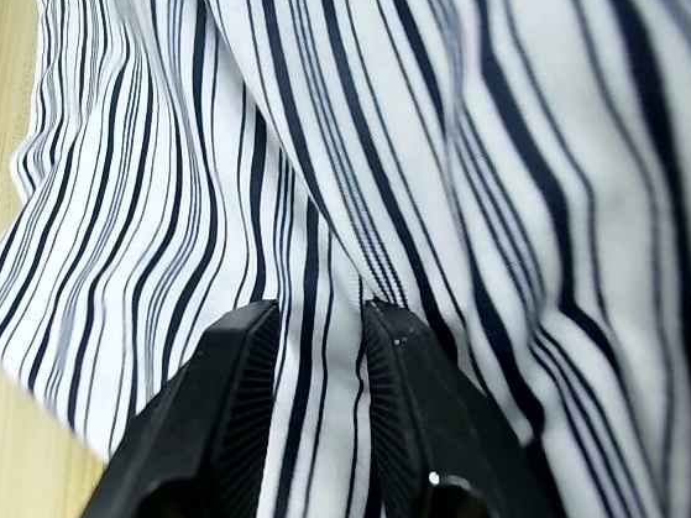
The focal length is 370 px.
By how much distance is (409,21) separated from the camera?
3.49 inches

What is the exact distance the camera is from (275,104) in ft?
0.354

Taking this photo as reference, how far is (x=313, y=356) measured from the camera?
0.102 meters

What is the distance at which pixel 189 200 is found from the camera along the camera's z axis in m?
0.141

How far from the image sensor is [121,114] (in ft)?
0.569

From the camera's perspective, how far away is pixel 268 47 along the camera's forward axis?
104 mm

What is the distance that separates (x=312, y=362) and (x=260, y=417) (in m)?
0.031

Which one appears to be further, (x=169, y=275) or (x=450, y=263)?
(x=169, y=275)

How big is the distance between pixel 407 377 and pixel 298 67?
0.271 ft

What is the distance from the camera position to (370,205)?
9.5 cm

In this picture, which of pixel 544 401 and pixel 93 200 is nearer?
pixel 544 401

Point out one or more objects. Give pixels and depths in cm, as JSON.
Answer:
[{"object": "T-shirt", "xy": [428, 160], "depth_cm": 9.0}]

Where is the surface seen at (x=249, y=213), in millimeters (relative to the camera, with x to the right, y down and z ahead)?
(-33, -15, 126)

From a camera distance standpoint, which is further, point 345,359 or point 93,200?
point 93,200

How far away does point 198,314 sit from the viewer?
4.96 inches

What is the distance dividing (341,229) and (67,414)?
0.126 metres

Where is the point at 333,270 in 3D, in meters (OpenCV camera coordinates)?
(-0.004, 0.003, 0.109)

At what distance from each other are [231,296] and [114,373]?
2.19 inches
